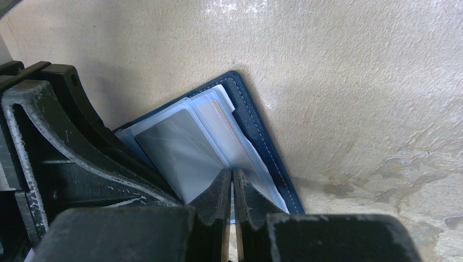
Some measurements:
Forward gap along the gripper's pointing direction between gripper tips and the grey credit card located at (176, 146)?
0.9 inches.
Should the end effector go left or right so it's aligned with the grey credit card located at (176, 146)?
Left.
